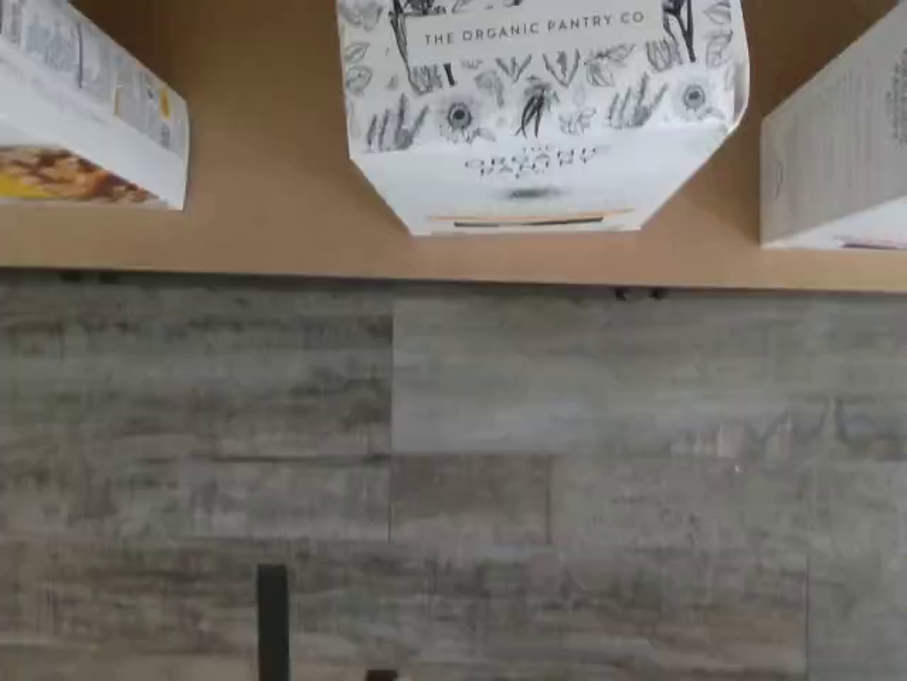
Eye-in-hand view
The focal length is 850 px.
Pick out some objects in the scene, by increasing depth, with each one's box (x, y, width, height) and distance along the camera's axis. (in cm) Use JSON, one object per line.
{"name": "white cardboard box", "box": [337, 0, 413, 236], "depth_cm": 26.2}
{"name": "white cardboard box", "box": [762, 3, 145, 247], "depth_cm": 33.6}
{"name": "white cardboard box", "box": [0, 0, 190, 209], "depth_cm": 33.7}

